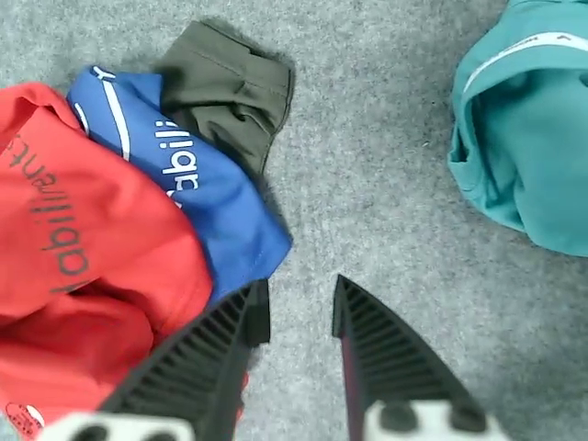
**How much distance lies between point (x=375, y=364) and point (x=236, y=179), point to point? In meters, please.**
0.171 m

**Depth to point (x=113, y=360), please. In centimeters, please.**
20.6 cm

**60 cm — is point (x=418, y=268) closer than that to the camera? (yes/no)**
Yes

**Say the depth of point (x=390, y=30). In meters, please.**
0.242 m

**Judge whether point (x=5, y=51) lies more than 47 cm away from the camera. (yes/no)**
No

